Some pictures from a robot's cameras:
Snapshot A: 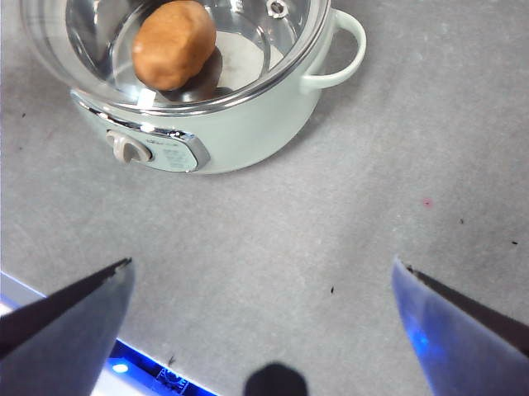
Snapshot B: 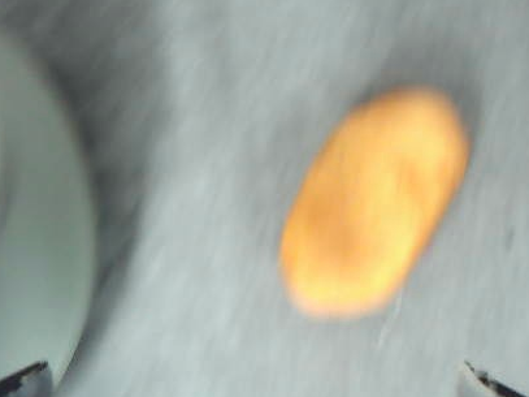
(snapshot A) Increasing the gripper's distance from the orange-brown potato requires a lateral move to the right.
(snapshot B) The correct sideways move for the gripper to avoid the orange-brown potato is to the left.
